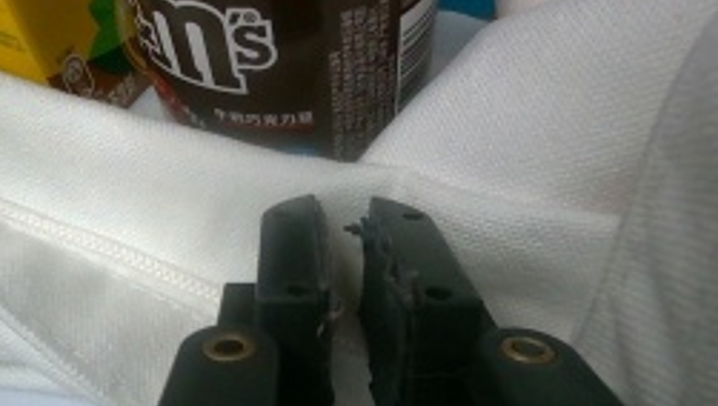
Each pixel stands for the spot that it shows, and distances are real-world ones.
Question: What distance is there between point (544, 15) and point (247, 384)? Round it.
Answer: 8 centimeters.

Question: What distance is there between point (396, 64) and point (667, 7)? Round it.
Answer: 4 centimeters.

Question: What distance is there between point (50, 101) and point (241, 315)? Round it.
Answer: 7 centimeters.

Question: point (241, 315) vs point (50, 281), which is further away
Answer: Point (50, 281).

